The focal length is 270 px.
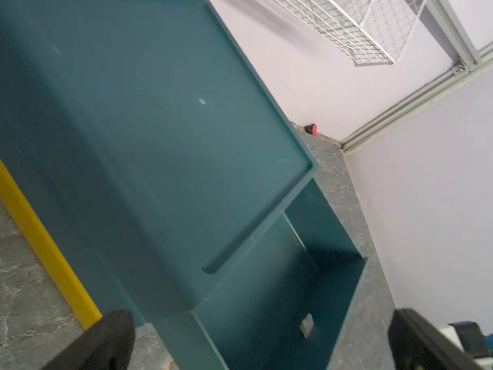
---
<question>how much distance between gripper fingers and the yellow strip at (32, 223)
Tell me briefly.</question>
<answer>About 0.248 metres straight-line.</answer>
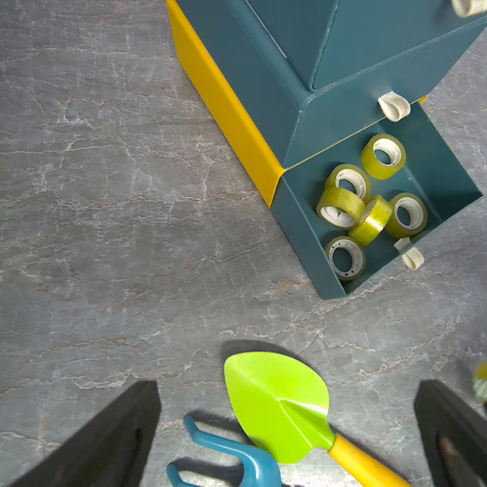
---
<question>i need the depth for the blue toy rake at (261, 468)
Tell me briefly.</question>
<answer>Approximately 0.209 metres.</answer>
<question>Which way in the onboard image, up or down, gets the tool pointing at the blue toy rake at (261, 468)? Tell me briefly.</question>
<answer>That's a move down.</answer>
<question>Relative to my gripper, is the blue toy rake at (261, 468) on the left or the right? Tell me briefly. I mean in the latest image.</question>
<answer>Going by the photo, left.</answer>
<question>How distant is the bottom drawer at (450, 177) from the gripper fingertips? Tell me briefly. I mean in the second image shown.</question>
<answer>Around 0.295 metres, I'd say.</answer>
